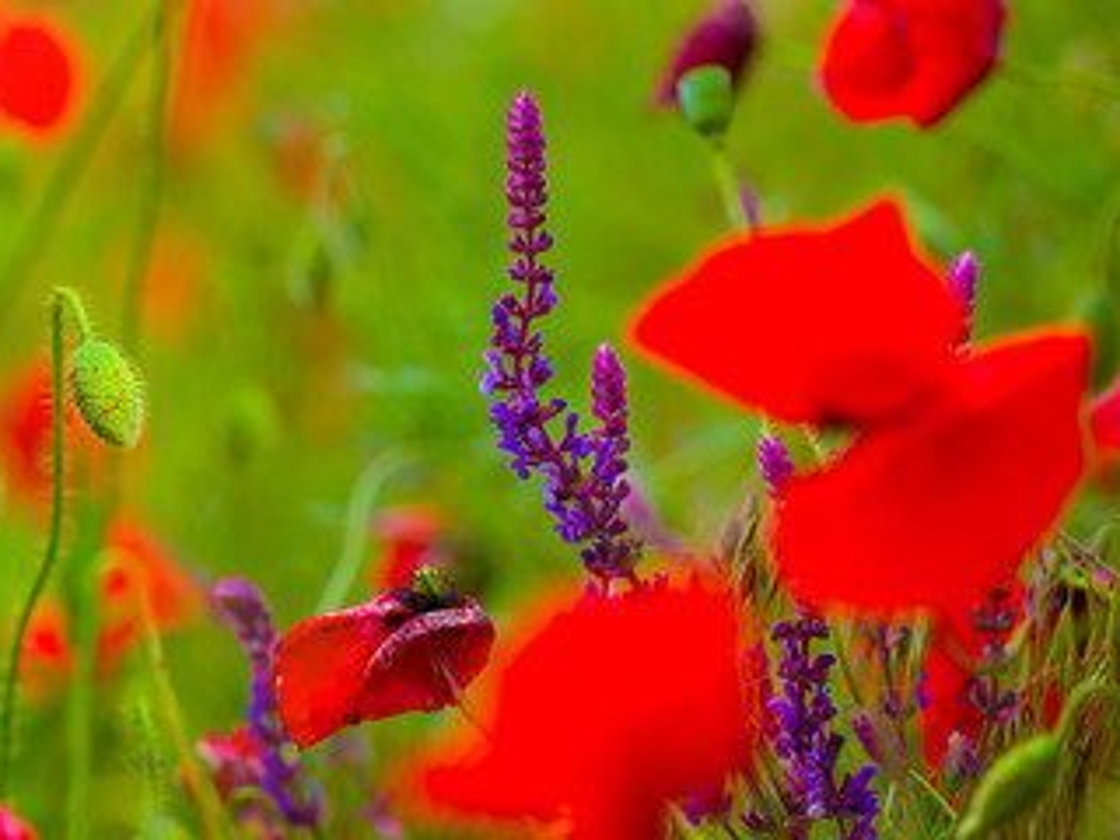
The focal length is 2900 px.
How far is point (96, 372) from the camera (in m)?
0.76
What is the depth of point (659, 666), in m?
0.64
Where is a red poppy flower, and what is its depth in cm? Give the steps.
Location: (813, 320)
Opposite edges: (635, 323), (960, 320)
Apparent span = sqrt((960 - 635)^2 + (323 - 320)^2) = 325 px
Real span: about 7.2 cm
Depth = focal length * real span / apparent span = 2900 * 7.2 / 325 = 64.2 cm
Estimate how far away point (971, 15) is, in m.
0.88
